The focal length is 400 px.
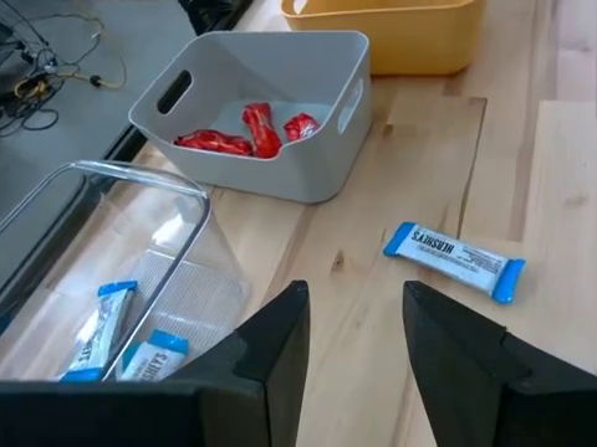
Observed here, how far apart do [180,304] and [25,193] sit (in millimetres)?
2143

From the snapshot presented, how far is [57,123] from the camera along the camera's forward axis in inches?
93.12

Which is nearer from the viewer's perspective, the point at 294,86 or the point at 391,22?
the point at 391,22

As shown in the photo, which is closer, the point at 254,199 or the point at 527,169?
the point at 527,169

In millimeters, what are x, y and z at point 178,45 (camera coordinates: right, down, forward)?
(-729, -1090, 2502)

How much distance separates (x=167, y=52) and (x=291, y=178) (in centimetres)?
250.6

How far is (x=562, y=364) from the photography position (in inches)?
2.38

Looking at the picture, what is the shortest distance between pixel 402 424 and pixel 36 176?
2367mm

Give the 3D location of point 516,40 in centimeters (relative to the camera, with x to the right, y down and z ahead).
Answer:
(22.5, -18.9, 40.2)

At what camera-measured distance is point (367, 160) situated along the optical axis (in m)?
0.365

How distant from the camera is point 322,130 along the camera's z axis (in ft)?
0.948

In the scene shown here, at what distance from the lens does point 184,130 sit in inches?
16.45

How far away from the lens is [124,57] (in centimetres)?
260.9

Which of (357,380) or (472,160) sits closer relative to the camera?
(357,380)

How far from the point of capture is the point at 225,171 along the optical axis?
14.29 inches

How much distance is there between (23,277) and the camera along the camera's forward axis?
1.269ft

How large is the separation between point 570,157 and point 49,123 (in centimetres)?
271.2

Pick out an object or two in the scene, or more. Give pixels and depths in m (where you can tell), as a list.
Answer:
- grey-blue basket (305,82): 0.410 m
- clear basket (106,286)
